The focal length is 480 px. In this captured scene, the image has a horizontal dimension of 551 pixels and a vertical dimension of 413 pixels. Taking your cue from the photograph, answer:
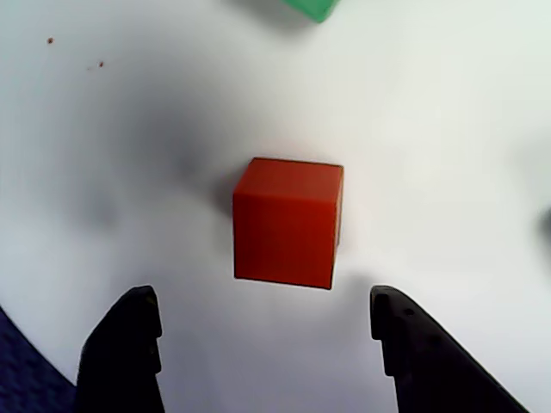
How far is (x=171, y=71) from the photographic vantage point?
0.297ft

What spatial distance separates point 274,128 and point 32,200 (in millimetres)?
73

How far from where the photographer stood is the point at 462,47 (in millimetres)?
81

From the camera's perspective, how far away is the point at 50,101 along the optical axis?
96 mm

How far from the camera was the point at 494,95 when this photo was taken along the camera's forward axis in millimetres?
83

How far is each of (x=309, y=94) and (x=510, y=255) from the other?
0.182 ft

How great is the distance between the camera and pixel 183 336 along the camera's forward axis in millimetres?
121

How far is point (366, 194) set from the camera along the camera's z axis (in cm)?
9.6

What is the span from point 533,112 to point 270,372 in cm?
9.3

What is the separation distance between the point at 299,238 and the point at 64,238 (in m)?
0.072

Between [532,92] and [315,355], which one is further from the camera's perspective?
[315,355]

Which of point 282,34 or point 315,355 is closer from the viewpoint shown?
point 282,34

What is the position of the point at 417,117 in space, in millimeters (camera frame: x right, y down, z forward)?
(21, -17, 88)

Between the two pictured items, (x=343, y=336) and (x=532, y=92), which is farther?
(x=343, y=336)

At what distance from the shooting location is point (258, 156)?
9.6 centimetres

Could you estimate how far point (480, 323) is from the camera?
105mm

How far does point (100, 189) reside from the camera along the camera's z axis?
10.5cm

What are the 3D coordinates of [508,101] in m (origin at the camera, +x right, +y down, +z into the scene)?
(0.039, -0.020, 0.083)

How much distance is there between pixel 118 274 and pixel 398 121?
0.081 meters

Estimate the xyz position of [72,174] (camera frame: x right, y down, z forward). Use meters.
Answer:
(-0.059, -0.007, 0.104)

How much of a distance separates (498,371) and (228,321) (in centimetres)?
7.3
